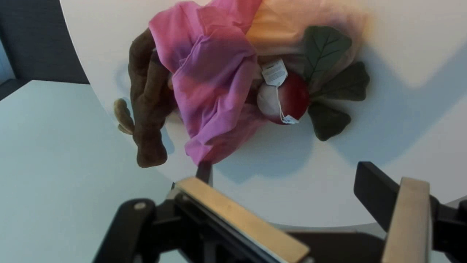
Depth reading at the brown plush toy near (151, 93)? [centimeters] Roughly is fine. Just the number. 38
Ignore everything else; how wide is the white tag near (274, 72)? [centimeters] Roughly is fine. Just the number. 3
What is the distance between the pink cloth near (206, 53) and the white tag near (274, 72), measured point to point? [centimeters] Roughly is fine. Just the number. 12
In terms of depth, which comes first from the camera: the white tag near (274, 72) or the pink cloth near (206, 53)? pink cloth
